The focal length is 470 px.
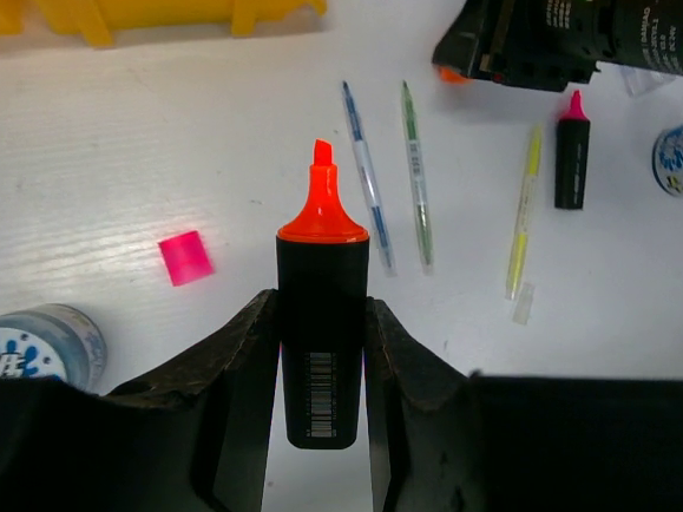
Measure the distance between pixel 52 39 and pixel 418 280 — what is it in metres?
0.29

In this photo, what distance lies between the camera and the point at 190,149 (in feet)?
1.01

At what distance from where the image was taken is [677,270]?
417mm

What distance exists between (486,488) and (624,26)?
0.768 ft

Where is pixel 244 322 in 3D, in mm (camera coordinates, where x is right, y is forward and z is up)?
(-24, 115, -16)

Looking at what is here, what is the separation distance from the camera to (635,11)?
0.631ft

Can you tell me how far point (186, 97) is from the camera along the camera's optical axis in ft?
1.01

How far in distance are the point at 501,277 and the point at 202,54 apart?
0.904 feet

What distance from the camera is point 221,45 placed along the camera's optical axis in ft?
1.02

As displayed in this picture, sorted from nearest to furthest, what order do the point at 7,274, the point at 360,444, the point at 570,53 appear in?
1. the point at 570,53
2. the point at 7,274
3. the point at 360,444

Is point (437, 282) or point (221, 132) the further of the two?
point (437, 282)

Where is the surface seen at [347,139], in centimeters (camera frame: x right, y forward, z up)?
(0.4, 33.5, 8.4)

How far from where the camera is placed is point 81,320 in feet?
0.90

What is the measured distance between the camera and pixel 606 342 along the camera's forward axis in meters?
0.40

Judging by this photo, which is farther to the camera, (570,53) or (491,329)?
(491,329)

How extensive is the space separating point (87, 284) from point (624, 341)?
0.42m

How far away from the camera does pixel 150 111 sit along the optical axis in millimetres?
300

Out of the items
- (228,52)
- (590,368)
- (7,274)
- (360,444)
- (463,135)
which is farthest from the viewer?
(590,368)

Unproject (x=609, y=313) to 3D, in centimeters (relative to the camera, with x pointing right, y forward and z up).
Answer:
(23.1, 39.7, -4.9)

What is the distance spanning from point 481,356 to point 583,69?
21.5cm

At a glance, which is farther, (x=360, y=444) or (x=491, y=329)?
(x=491, y=329)

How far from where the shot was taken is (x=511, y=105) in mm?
372

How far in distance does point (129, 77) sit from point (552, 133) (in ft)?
1.07
